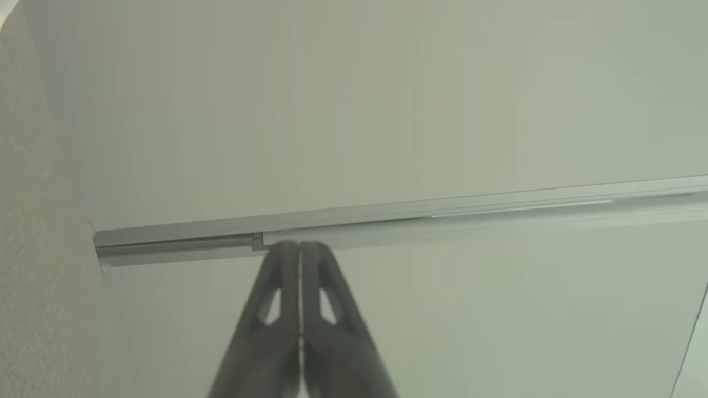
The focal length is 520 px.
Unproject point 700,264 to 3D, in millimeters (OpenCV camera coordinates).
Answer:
(527, 100, 846)

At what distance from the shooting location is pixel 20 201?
0.950 feet

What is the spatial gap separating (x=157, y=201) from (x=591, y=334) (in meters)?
0.71

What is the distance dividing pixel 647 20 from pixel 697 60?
0.316ft

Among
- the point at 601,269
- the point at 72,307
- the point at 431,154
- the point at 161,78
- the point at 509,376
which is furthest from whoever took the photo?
the point at 509,376

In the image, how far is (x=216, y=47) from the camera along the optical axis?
630 mm

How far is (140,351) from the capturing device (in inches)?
32.36

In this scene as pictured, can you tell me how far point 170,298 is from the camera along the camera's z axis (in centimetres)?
78.6

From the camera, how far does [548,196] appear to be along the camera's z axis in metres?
0.77

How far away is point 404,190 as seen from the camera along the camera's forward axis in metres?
0.76

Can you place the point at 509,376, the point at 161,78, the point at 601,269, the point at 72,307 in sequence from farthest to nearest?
the point at 509,376 > the point at 601,269 > the point at 161,78 > the point at 72,307

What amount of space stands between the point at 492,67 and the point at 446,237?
0.813 feet

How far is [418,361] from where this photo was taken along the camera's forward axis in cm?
87.9

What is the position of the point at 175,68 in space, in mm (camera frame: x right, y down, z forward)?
(-226, -165, 634)

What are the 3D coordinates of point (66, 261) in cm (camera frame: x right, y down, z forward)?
(-20.2, 4.4, 35.0)

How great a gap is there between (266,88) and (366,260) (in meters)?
0.29

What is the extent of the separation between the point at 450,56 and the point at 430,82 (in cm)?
4.1

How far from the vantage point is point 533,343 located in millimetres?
883

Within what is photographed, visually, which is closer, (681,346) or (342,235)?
(342,235)

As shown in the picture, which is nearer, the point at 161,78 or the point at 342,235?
the point at 161,78

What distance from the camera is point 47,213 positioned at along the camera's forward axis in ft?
1.07

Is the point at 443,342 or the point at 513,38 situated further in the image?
the point at 443,342

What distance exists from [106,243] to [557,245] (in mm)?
663
